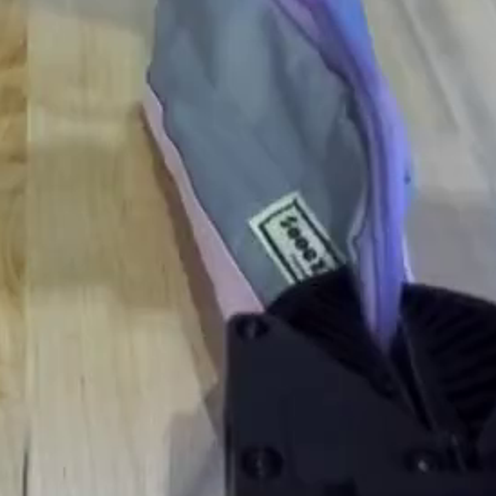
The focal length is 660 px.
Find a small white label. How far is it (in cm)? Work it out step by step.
Location: (297, 236)
Edge pixels: (270, 258), (319, 224)
Apparent size = sqrt((319 - 270)^2 + (258 - 224)^2) = 60 px
Actual size: about 1.8 cm
Depth = focal length * actual size / apparent size = 660 * 1.8 / 60 = 19.8 cm
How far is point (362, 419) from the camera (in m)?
0.137
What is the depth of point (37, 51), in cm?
36.0
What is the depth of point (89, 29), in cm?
37.1
